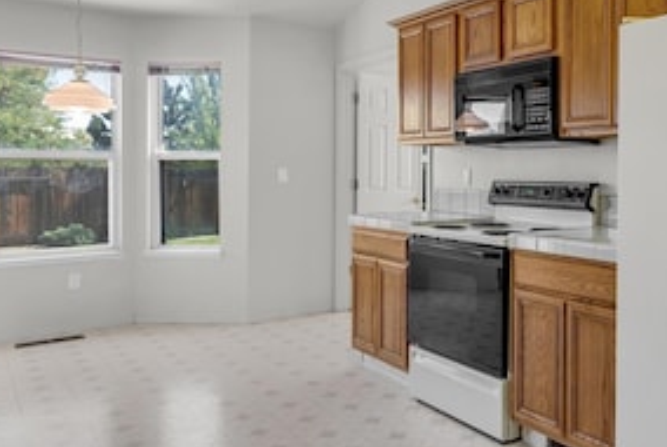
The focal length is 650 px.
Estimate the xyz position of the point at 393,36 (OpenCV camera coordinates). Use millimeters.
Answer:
(467, -1404, 4814)

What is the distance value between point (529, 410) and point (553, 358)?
0.30 meters

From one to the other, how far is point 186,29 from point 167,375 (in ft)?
9.02

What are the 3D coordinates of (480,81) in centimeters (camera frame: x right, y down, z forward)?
(82, -79, 347)

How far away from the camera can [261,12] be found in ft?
17.5

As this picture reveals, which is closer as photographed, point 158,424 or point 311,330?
point 158,424

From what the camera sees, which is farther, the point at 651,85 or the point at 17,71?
the point at 17,71

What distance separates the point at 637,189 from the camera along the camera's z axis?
6.50 feet

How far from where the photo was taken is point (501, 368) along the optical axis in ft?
9.62

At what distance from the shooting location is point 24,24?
210 inches

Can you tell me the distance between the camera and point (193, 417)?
3.64 m

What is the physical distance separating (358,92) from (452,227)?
253cm

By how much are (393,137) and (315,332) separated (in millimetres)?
1599

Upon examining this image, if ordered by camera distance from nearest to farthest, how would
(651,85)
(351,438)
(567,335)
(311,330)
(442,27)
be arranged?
(651,85) → (567,335) → (351,438) → (442,27) → (311,330)

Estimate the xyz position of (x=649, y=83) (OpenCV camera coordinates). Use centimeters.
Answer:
(102, -45, 191)

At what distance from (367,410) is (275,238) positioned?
92.7 inches

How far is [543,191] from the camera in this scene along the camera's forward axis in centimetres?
336

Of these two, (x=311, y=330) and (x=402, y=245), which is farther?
(x=311, y=330)

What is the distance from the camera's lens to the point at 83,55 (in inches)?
219

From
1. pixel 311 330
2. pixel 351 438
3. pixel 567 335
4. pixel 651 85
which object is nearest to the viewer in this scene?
pixel 651 85

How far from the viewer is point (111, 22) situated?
5603 mm

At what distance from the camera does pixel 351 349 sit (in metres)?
4.63

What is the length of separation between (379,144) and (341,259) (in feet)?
3.78
